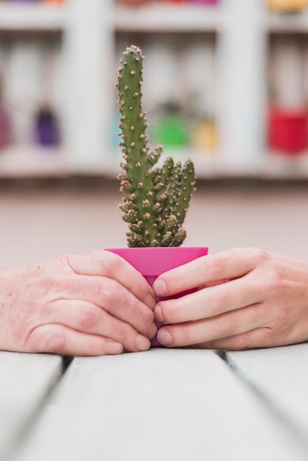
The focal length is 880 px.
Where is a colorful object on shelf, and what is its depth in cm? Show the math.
Location: (46, 127)
Edges: (43, 106), (49, 146)
Apparent span = sqrt((49 - 43)**2 + (146 - 106)**2) = 40 px
Real span ~ 11.2 cm
Distance = focal length * real span / apparent span = 880 * 11.2 / 40 = 246.4 cm
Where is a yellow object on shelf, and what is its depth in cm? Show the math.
Location: (204, 136)
Edges: (202, 151), (208, 120)
Apparent span = sqrt((208 - 202)**2 + (151 - 120)**2) = 32 px
Real span ~ 8.8 cm
Distance = focal length * real span / apparent span = 880 * 8.8 / 32 = 242.0 cm
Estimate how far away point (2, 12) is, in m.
2.37
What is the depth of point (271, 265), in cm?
141.5
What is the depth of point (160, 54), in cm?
256.0
